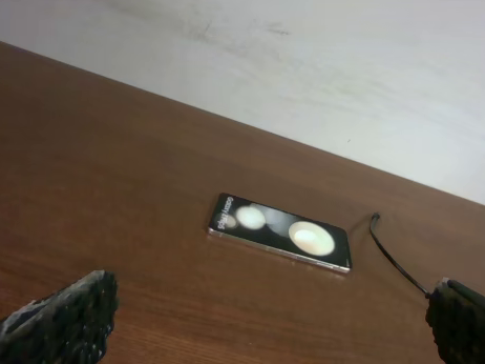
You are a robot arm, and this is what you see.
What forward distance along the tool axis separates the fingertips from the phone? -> 25.0 cm
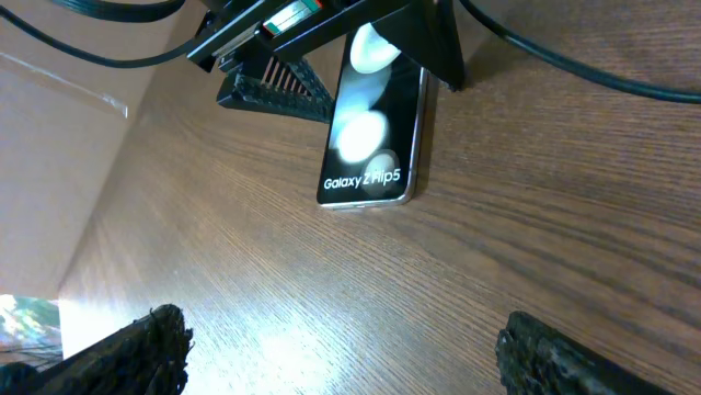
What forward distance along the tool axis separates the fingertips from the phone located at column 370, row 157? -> 13.2 cm
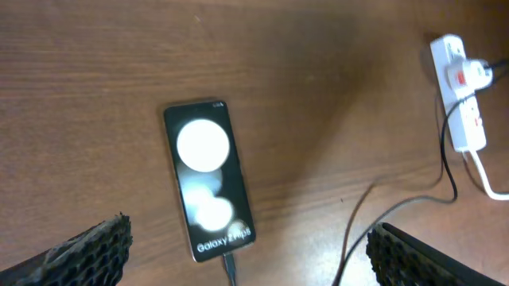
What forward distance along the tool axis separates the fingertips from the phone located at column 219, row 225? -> 13.9 cm
